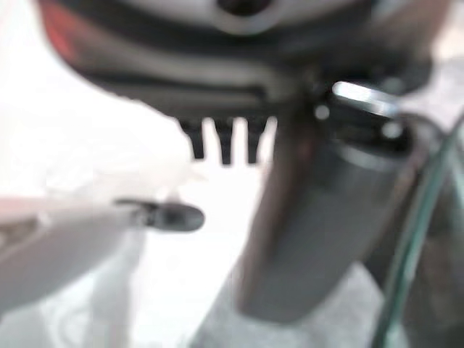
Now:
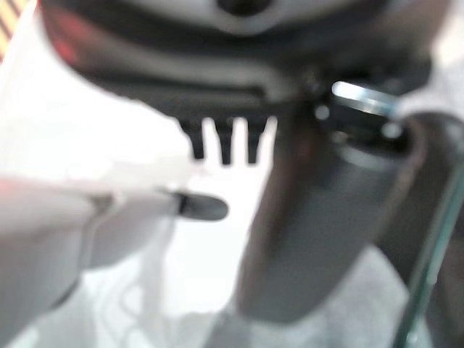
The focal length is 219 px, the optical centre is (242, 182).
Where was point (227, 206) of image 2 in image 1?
[203, 215]
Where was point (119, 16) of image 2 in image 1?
on the gripper
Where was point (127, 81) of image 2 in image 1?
on the gripper
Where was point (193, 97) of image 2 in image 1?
on the gripper
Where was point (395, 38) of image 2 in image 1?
on the gripper
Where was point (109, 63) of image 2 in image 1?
on the gripper
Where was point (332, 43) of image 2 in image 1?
on the gripper
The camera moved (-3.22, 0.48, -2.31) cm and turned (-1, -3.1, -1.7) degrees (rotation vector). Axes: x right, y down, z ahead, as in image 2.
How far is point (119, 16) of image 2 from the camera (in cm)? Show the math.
Same point in image 1: it moves with the camera, so can't triangulate
Depth ≈ 5.0 cm
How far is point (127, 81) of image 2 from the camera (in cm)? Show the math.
Same point in image 1: it moves with the camera, so can't triangulate
Depth ≈ 6.1 cm
